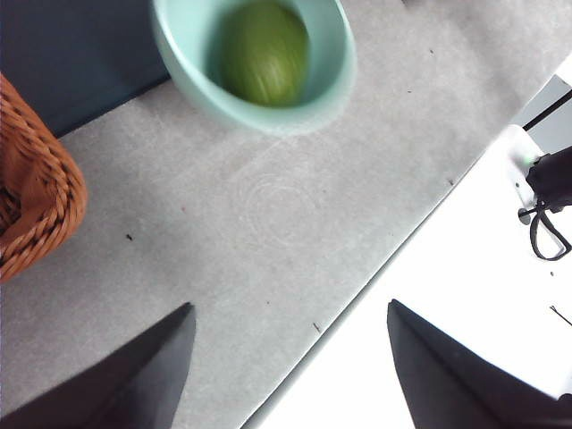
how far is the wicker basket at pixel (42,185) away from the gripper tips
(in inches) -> 7.3 in away.
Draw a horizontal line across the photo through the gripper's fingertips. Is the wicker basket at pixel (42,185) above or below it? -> The wicker basket at pixel (42,185) appears above the gripper's fingertips in the photo.
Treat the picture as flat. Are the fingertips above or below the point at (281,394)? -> The fingertips appear above the point at (281,394) in the picture.
